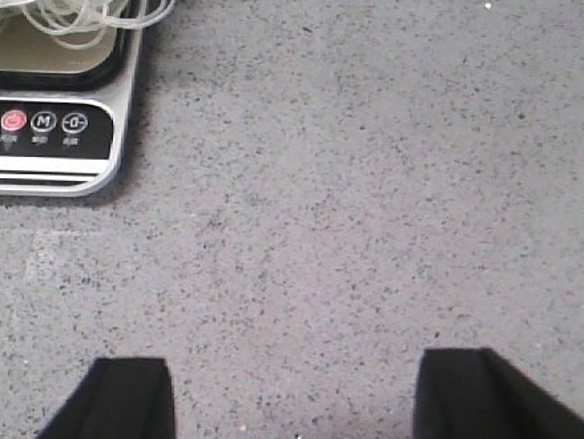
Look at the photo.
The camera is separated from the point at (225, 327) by 28.8 centimetres.
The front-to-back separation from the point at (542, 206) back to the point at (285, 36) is 5.3 centimetres.
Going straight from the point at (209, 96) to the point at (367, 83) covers 8.7 centimetres.
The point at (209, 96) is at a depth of 35.2 centimetres.
